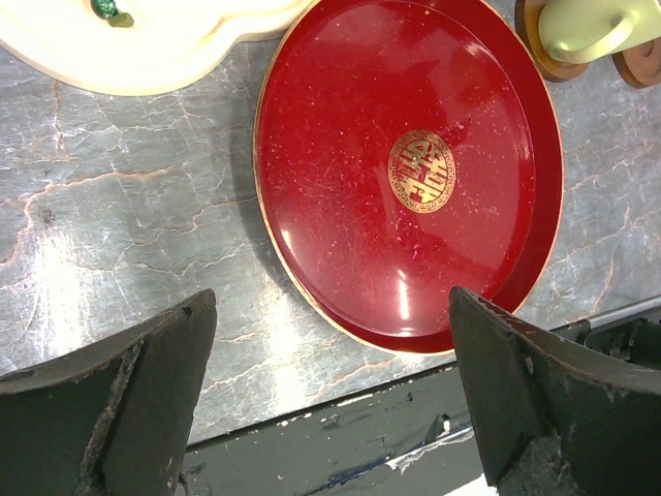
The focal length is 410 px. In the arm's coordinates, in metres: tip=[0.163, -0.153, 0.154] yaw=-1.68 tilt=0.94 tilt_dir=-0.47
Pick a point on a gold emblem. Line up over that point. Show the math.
Gold emblem: pixel (420, 165)
Spot straight below the gripper: (240, 276)
Gap right in the picture ≈ 0.150 m
Gap up in the picture ≈ 0.089 m
Picture right, in the arm's axes = (cos(yaw), sin(yaw)) = (cos(-1.68), sin(-1.68)) = (-0.109, -0.994)
Picture up, in the arm's axes = (-sin(yaw), cos(yaw)) = (0.994, -0.109)
Move = gap right · picture right + gap up · picture up = 0.150 · (-0.109, -0.994) + 0.089 · (0.994, -0.109) = (0.072, -0.159) m
New position = tip + move = (0.163, -0.153) + (0.072, -0.159) = (0.235, -0.312) m
Length of the move = √(0.072² + (-0.159)²) = 0.175 m
Lined up before the move (within 0.02 m)? 0.175 ≥ 0.02, so no
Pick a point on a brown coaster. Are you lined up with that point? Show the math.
Brown coaster: pixel (556, 71)
Spot straight below the gripper: (240, 276)
Gap right in the picture ≈ 0.313 m
Gap up in the picture ≈ 0.196 m
Picture right, in the arm's axes = (cos(yaw), sin(yaw)) = (cos(-1.68), sin(-1.68)) = (-0.109, -0.994)
Picture up, in the arm's axes = (-sin(yaw), cos(yaw)) = (0.994, -0.109)
Move = gap right · picture right + gap up · picture up = 0.313 · (-0.109, -0.994) + 0.196 · (0.994, -0.109) = (0.161, -0.332) m
New position = tip + move = (0.163, -0.153) + (0.161, -0.332) = (0.324, -0.485) m
Length of the move = √(0.161² + (-0.332)²) = 0.369 m
Lined up (within 0.02 m)? 0.369 ≥ 0.02, so no
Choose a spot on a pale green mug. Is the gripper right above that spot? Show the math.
Pale green mug: pixel (581, 31)
Spot straight below the gripper: (240, 276)
Gap right in the picture ≈ 0.287 m
Gap up in the picture ≈ 0.210 m
Picture right, in the arm's axes = (cos(yaw), sin(yaw)) = (cos(-1.68), sin(-1.68)) = (-0.109, -0.994)
Picture up, in the arm's axes = (-sin(yaw), cos(yaw)) = (0.994, -0.109)
Move = gap right · picture right + gap up · picture up = 0.287 · (-0.109, -0.994) + 0.210 · (0.994, -0.109) = (0.177, -0.308) m
New position = tip + move = (0.163, -0.153) + (0.177, -0.308) = (0.340, -0.461) m
Length of the move = √(0.177² + (-0.308)²) = 0.355 m
Lined up (within 0.02 m)? 0.355 ≥ 0.02, so no
